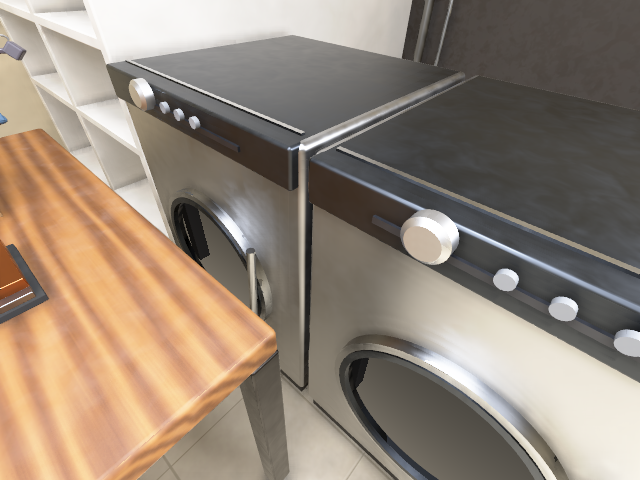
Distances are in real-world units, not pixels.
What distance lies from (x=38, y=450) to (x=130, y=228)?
0.409m

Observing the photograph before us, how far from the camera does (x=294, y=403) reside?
120.8 cm

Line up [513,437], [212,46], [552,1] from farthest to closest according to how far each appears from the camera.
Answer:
[552,1] → [212,46] → [513,437]

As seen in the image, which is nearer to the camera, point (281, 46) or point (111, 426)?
point (111, 426)

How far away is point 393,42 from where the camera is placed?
1913 millimetres

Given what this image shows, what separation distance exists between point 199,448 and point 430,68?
1437 millimetres

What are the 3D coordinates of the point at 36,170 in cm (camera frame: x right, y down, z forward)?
(-73.3, -18.0, 83.1)

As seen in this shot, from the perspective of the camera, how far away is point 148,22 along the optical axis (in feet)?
3.098

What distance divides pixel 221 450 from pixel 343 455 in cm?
41.3

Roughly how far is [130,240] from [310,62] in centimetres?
72.2

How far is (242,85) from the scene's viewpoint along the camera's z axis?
0.782 m

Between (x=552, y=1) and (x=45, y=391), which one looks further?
(x=552, y=1)

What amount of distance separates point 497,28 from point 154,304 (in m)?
2.093

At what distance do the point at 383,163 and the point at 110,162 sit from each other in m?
1.579

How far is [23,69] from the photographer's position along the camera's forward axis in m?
1.718

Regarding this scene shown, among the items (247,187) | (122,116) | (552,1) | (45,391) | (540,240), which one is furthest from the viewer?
(552,1)

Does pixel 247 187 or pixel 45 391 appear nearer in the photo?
pixel 45 391

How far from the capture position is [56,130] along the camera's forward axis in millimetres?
1944

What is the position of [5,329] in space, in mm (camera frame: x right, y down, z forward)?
(-478, 136, 489)

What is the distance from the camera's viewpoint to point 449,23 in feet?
6.045

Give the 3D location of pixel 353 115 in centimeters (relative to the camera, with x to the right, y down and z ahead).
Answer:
(6.9, -25.6, 66.2)

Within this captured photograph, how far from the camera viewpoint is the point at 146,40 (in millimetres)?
961

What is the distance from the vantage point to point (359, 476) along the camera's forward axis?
3.432 ft
